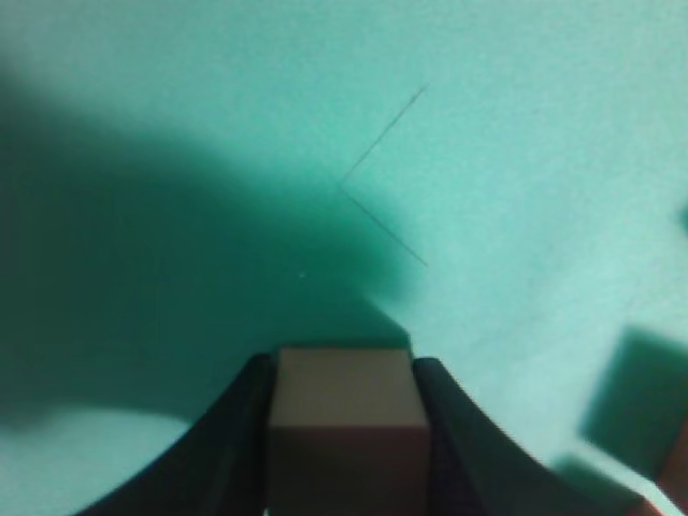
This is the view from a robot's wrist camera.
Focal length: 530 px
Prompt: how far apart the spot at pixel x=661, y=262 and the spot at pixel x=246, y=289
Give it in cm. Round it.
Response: The distance from the spot at pixel x=661, y=262 to the spot at pixel x=246, y=289 is 10 cm.

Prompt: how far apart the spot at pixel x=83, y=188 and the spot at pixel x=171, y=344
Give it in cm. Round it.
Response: The distance from the spot at pixel x=83, y=188 to the spot at pixel x=171, y=344 is 4 cm.

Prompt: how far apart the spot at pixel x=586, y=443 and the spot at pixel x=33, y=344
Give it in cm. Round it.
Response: The distance from the spot at pixel x=586, y=443 to the spot at pixel x=33, y=344 is 14 cm.

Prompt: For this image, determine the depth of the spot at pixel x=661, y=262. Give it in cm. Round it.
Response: The spot at pixel x=661, y=262 lies at roughly 13 cm from the camera.

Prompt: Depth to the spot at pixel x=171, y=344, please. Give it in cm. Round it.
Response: The depth of the spot at pixel x=171, y=344 is 13 cm.

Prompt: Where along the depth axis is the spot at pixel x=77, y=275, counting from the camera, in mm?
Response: Along the camera's viewing axis, the spot at pixel x=77, y=275 is 122 mm out.

